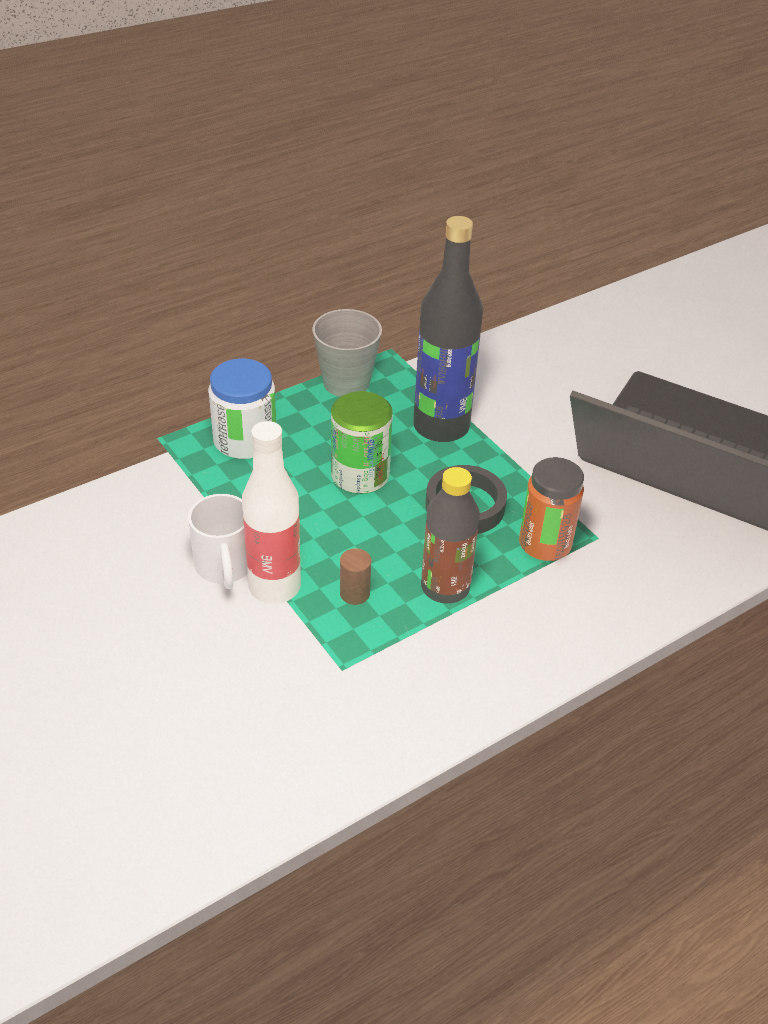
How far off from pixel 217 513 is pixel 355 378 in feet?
1.029

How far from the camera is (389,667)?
1.225m

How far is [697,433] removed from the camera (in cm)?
149.8

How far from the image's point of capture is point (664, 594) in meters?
1.313

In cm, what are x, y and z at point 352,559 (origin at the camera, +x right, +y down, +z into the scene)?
(-3.5, 5.3, 125.7)

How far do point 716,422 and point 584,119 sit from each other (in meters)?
2.845

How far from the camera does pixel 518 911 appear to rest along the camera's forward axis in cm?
193.7

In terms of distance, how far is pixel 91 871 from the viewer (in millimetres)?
1048

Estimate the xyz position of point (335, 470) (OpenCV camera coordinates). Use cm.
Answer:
(-6.0, -5.1, 140.3)

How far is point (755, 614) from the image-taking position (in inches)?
95.56

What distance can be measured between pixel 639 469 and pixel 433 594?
1.055 feet

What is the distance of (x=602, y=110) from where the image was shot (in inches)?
161.43

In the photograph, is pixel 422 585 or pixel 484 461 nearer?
pixel 422 585

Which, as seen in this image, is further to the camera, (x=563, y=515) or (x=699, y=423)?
(x=699, y=423)

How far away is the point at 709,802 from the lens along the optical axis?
6.888ft

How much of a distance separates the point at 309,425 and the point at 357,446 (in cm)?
16.8

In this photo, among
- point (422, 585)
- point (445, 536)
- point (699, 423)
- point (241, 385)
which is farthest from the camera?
point (699, 423)
